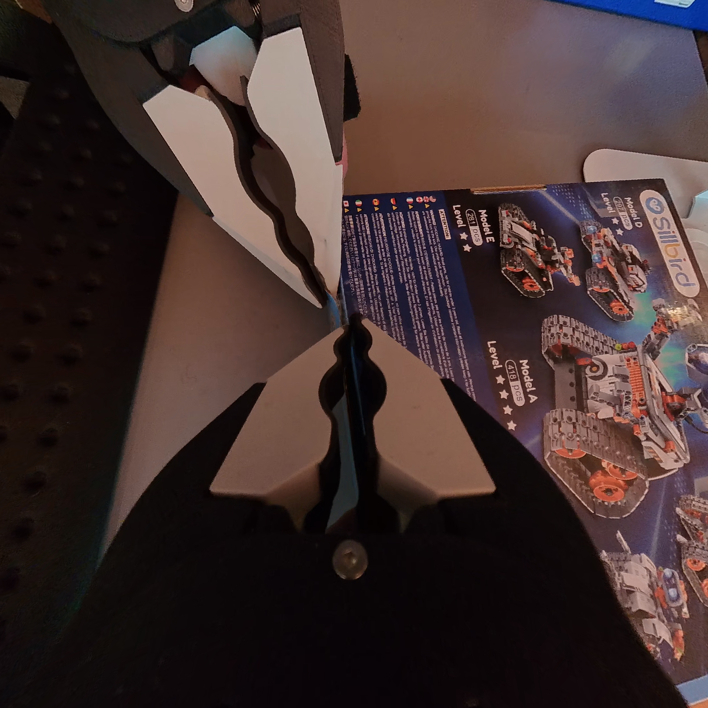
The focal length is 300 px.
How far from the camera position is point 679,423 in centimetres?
15.7

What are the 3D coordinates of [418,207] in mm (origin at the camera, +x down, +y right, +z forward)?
(-84, 37, 170)

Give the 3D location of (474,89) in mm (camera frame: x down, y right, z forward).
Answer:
(-242, 111, 272)

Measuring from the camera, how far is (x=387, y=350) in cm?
11.1

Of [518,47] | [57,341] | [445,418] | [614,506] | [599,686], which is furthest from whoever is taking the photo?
[518,47]

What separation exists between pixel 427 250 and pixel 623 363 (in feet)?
0.40

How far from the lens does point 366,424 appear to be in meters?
0.13

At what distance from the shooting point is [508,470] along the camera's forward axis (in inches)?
2.70

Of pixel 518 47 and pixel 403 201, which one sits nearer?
pixel 403 201

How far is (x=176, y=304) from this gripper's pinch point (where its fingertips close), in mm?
128

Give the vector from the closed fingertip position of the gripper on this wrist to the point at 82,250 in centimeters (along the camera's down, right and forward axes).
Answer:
(-4.7, -16.3, 2.5)

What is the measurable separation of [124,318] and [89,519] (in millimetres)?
111

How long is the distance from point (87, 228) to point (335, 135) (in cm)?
16.9

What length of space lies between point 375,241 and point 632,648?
162mm

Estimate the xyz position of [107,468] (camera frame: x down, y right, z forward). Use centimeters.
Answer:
(6.4, -13.7, 16.5)

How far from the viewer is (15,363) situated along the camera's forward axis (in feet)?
0.52

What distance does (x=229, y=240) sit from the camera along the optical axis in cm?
21.2

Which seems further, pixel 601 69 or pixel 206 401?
pixel 601 69

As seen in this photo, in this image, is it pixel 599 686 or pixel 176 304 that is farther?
pixel 176 304

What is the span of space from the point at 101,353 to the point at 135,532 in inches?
6.16

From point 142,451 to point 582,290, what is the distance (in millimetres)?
272

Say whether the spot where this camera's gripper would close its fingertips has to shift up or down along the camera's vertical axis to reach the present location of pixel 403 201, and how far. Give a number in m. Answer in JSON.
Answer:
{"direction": "up", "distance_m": 0.073}

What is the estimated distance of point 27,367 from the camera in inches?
6.31

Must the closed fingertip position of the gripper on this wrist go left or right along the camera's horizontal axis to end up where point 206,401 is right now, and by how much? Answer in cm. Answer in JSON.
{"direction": "left", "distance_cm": 9.3}

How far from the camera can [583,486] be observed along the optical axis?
0.472 ft

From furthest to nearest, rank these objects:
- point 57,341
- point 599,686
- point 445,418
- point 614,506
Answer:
point 57,341 > point 614,506 > point 445,418 > point 599,686

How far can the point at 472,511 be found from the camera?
0.06 meters
